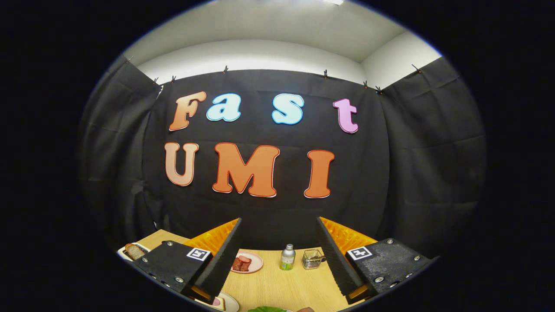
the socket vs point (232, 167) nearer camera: Not in the image.
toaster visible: No.
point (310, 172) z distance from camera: 733 mm.
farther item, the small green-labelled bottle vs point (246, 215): Point (246, 215).
